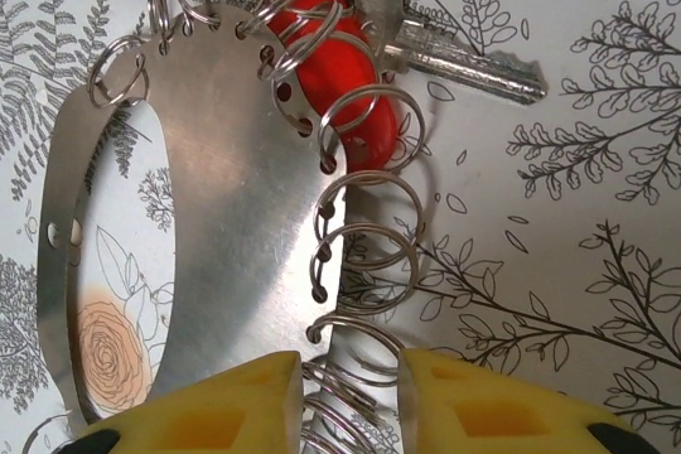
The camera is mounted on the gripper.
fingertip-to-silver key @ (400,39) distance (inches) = 2.7
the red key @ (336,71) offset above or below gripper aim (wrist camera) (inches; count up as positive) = +2.0
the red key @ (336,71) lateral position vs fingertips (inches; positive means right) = -0.1
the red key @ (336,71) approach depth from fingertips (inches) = 1.3
